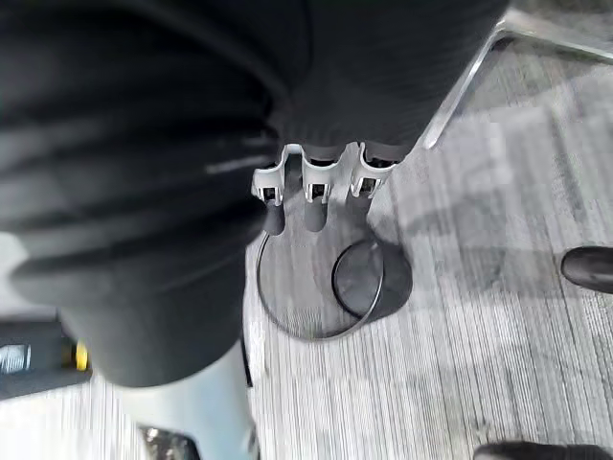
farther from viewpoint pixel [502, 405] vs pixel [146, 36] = pixel [502, 405]
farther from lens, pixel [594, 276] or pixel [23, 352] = pixel [23, 352]
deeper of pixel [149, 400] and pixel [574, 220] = pixel [574, 220]
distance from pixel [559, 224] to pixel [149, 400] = 0.613 m
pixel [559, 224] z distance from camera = 0.466 m
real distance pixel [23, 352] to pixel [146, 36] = 1.510 m
